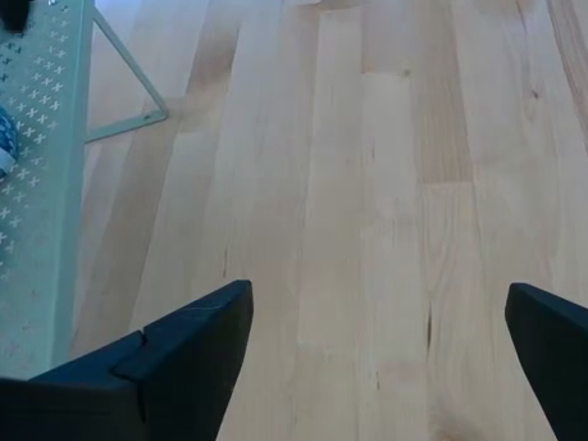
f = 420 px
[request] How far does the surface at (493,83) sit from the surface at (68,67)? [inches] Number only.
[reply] 13.8
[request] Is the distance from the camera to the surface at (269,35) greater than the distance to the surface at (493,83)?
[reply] yes
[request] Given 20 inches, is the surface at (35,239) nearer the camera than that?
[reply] yes
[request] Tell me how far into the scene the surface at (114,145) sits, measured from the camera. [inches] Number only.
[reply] 17.9
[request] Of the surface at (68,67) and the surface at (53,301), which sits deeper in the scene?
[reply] surface at (68,67)
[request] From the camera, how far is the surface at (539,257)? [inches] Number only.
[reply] 11.6
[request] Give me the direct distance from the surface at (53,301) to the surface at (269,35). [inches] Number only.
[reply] 14.7
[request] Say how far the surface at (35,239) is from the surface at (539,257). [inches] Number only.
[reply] 13.0
